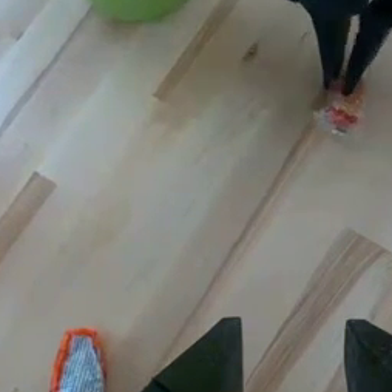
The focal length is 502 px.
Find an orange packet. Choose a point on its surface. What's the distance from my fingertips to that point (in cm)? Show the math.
Where the fingertips would meet: pixel (296, 340), depth ≈ 11.0 cm
Orange packet: pixel (77, 383), depth ≈ 31.2 cm
Forward = object depth - fingertip depth = 31.2 - 11.0 = 20.2 cm
Right of the fingertips ≈ -11.8 cm
Down from the fingertips ≈ 6.3 cm
Total distance = √(forward² + right² + down²) = √(20.2² + (-11.8)² + 6.3²) = 24.2 cm
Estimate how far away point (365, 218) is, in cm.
33.8
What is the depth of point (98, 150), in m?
0.374
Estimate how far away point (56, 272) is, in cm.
35.4
